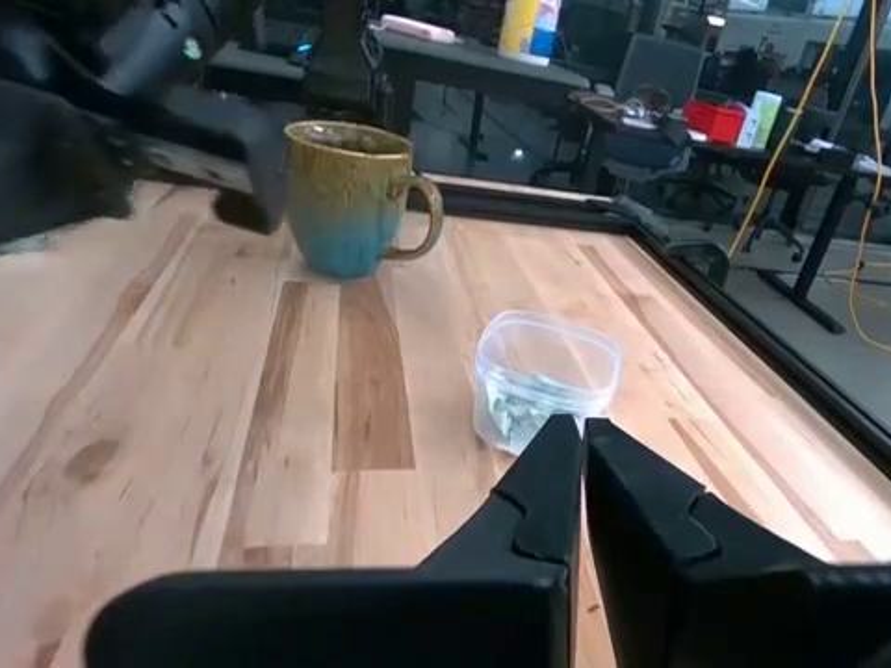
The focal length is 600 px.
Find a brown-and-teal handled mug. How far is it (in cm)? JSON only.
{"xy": [353, 177], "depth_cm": 44.9}
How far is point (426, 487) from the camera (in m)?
0.316
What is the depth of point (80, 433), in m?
0.300
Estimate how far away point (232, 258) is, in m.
0.508
